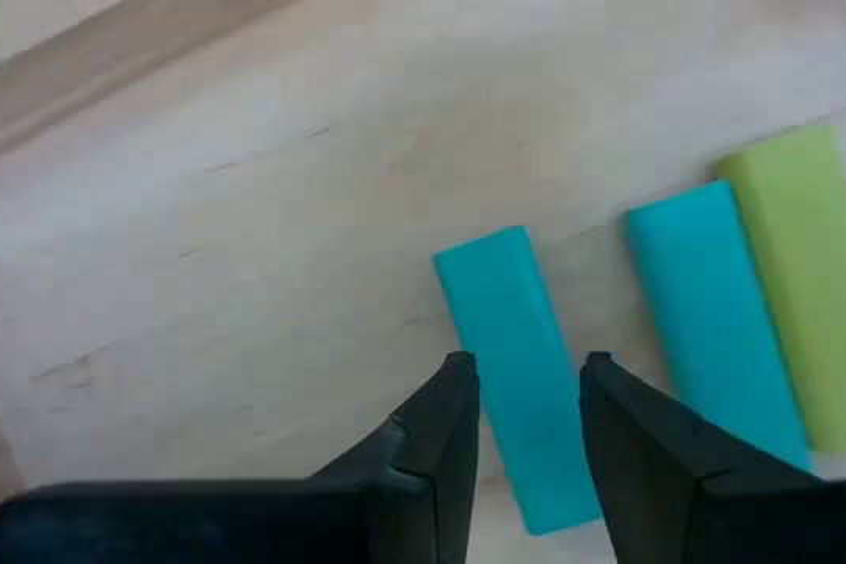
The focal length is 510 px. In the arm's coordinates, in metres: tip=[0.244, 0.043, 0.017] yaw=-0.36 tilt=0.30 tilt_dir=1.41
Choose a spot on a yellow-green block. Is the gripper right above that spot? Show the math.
Yellow-green block: at (843, 351)
Going straight down, the gripper lands at: (529, 360)
Offset right in the image ~ 0.074 m
Offset up in the image ~ 0.002 m
Image right, in the arm's axes = (cos(yaw), sin(yaw)) = (cos(-0.36), sin(-0.36)) = (0.936, -0.352)
Image up, in the arm's axes = (-sin(yaw), cos(yaw)) = (0.352, 0.936)
Move = offset right * image right + offset up * image up = 0.074 * (0.936, -0.352) + 0.002 * (0.352, 0.936) = (0.070, -0.024) m
Target = tip + move = (0.244, 0.043) + (0.070, -0.024) = (0.314, 0.019) m
Length of the move = sqrt(0.070**2 + (-0.024)**2) = 0.074 m
Lined up (within 0.02 m)? 0.074 >= 0.02, so no
